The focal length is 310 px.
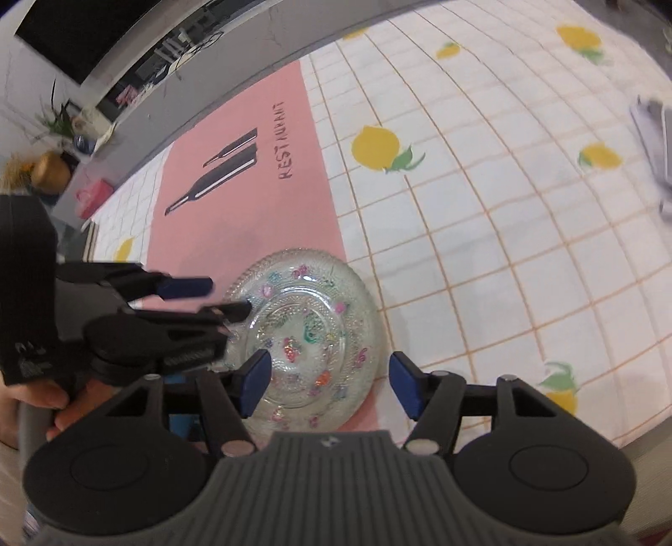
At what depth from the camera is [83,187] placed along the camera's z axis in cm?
160.5

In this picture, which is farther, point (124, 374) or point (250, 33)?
point (250, 33)

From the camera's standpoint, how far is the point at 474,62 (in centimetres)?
26.9

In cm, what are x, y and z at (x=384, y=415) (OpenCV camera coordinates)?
(3.6, 9.0, 19.9)

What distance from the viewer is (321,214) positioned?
28.1 centimetres

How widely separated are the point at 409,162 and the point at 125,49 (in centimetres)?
192.7

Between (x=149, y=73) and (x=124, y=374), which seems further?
(x=149, y=73)

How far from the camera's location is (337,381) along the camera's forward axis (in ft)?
0.682

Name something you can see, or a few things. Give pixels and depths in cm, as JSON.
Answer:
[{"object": "lemon-print checked tablecloth", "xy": [483, 235], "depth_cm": 21.1}, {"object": "grey counter", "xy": [139, 126], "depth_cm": 139.4}]

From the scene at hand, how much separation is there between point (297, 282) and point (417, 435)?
194mm

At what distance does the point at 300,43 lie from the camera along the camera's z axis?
121.8 centimetres

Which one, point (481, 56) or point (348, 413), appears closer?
point (348, 413)

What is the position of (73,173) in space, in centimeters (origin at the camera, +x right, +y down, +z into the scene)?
(-186.2, -79.4, 160.9)

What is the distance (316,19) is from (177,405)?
165.1 cm

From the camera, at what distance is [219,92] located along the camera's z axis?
1371 millimetres

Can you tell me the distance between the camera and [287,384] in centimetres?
22.5

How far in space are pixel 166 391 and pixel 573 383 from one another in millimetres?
217

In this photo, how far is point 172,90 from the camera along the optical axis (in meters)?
1.272
